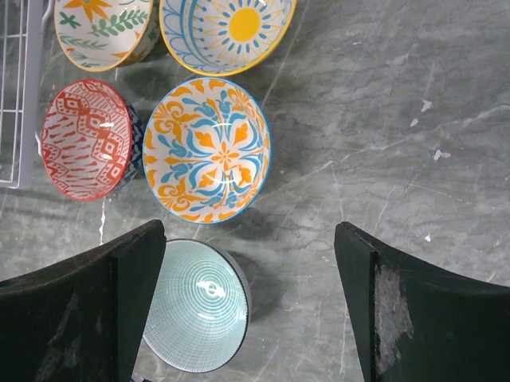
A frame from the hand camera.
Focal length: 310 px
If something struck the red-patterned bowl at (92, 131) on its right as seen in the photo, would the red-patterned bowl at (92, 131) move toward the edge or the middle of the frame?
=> the edge
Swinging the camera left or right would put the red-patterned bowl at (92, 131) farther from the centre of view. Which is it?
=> right
